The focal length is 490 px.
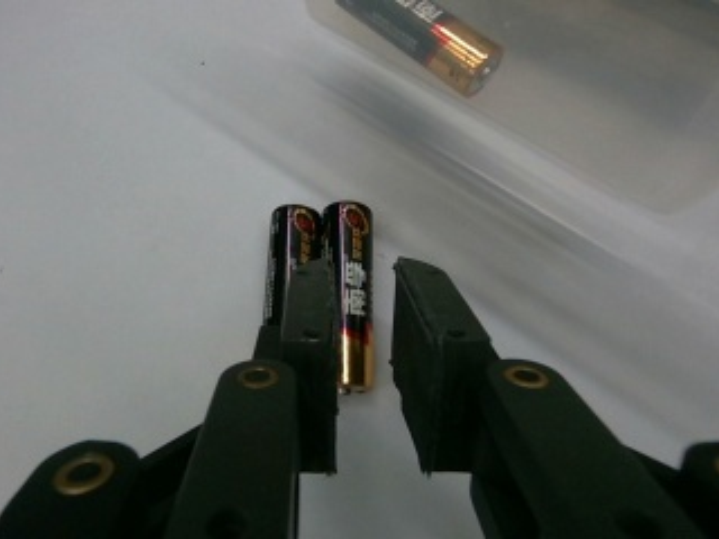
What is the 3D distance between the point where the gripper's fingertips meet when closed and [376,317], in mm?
8

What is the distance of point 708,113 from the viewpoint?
6.08 inches

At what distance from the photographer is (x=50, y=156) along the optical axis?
0.504ft

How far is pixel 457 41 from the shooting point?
0.121 m

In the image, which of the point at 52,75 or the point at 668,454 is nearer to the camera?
the point at 668,454

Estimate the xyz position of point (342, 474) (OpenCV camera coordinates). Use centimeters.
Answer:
(-0.4, 4.9, 11.7)

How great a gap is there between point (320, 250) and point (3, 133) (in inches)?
4.92

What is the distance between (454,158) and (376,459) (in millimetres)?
89

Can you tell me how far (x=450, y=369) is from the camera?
0.246 ft

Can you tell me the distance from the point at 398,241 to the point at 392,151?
0.030 m

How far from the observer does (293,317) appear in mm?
82

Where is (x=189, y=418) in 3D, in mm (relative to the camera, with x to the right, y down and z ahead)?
(-44, 39, 123)

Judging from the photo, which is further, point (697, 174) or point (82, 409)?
point (697, 174)

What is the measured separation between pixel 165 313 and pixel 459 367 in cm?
9.1

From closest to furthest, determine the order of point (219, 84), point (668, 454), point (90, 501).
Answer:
point (90, 501) < point (668, 454) < point (219, 84)

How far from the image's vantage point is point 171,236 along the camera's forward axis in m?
0.142

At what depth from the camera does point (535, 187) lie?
5.75 inches

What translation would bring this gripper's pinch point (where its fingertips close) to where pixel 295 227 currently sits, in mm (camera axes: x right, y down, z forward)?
(-16, -17, 7)

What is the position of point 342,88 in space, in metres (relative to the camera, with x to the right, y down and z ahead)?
(-0.006, -0.059, 0.160)

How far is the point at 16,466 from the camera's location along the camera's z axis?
11.9cm

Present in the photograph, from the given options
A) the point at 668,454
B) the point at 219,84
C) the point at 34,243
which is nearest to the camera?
the point at 668,454

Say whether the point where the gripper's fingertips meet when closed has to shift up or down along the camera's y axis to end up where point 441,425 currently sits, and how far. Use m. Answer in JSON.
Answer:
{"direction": "down", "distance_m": 0.018}

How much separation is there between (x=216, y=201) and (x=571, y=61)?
0.402 ft

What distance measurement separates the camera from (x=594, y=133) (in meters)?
0.153

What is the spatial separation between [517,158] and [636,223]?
3.7 centimetres

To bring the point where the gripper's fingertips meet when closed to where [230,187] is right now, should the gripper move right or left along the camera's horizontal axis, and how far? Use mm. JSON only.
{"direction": "left", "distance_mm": 40}
